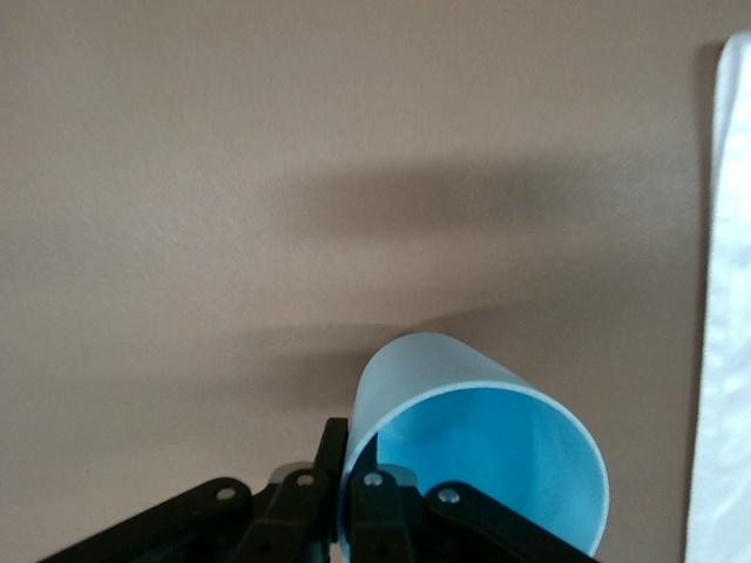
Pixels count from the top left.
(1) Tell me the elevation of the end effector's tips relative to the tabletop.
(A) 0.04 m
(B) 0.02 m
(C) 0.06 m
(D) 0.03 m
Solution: (C) 0.06 m
